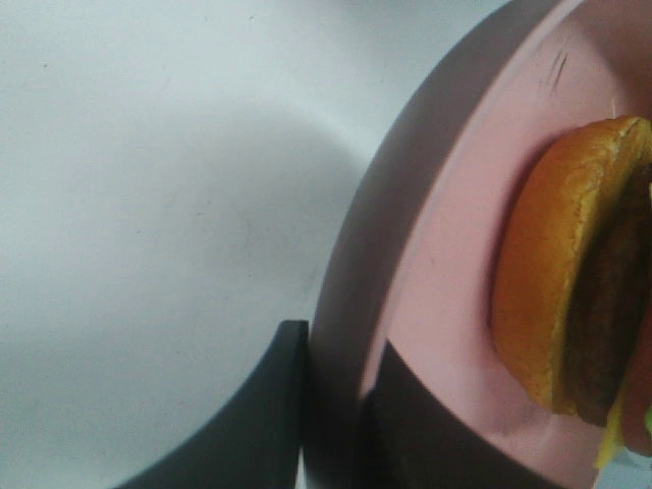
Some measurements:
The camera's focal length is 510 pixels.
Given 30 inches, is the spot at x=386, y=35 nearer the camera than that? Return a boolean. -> true
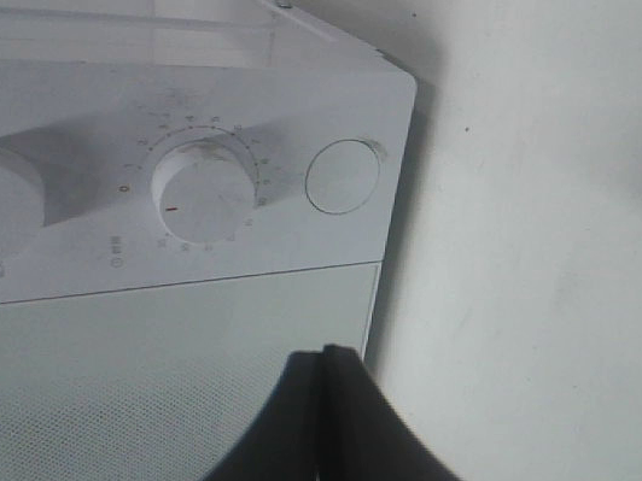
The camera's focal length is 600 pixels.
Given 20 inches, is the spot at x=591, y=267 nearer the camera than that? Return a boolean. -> true
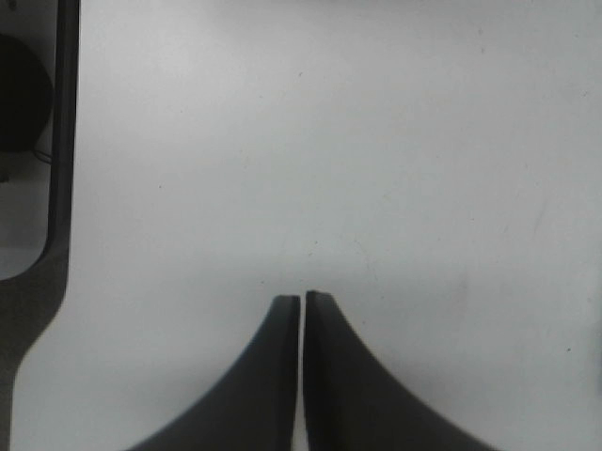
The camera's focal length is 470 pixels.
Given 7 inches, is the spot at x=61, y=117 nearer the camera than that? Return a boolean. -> false
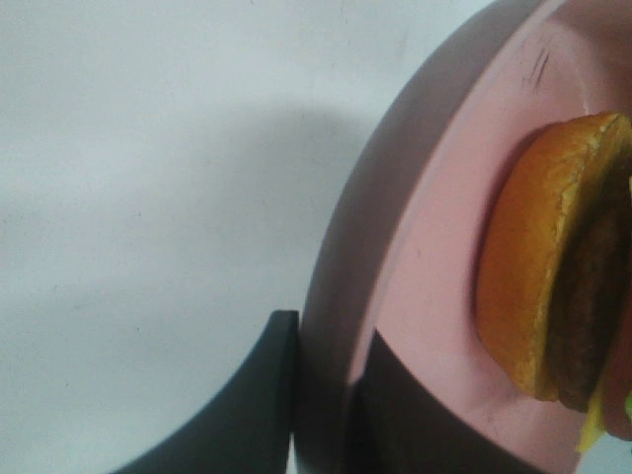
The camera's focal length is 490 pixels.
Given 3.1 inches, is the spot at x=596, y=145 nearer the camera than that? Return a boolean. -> false
